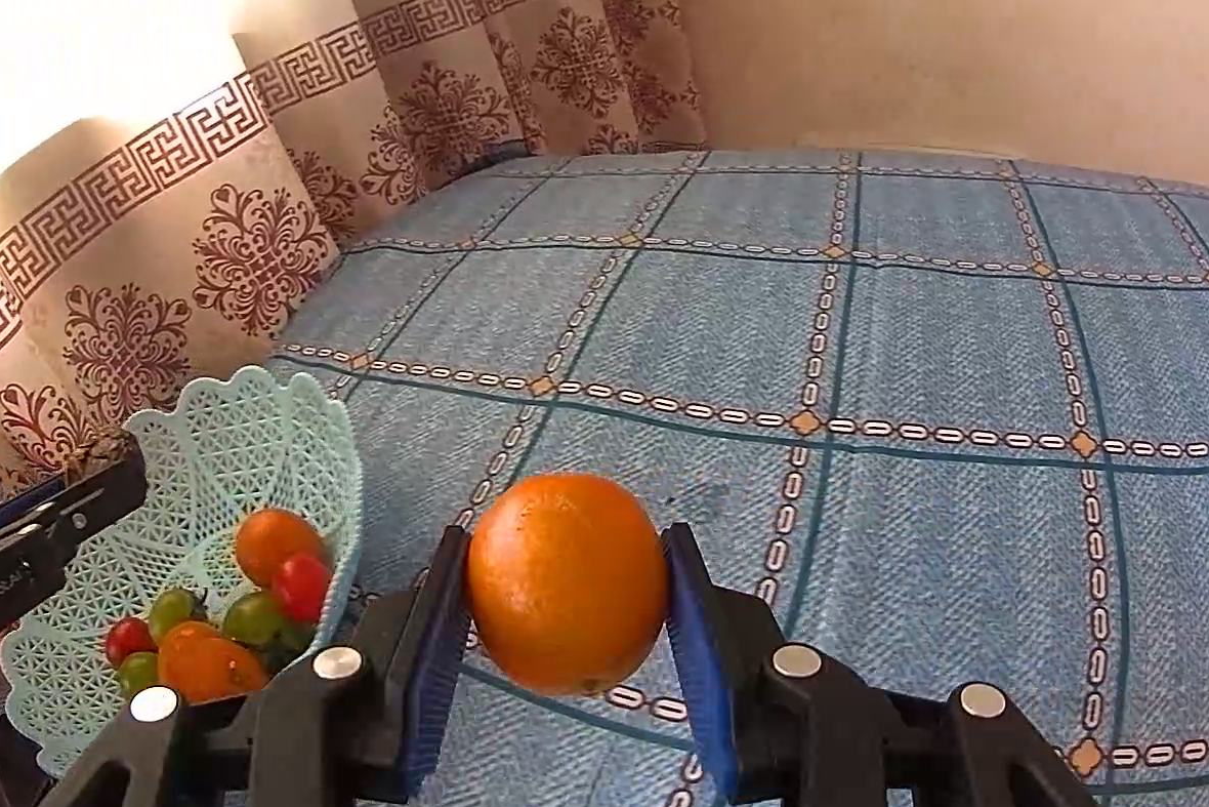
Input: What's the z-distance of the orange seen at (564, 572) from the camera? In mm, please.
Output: It's 100 mm away.
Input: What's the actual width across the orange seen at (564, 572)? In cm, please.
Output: Around 3.5 cm across.
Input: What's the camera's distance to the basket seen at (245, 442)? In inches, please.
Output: It's roughly 11.7 in from the lens.
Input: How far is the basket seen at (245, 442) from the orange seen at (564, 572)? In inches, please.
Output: About 10.2 in.
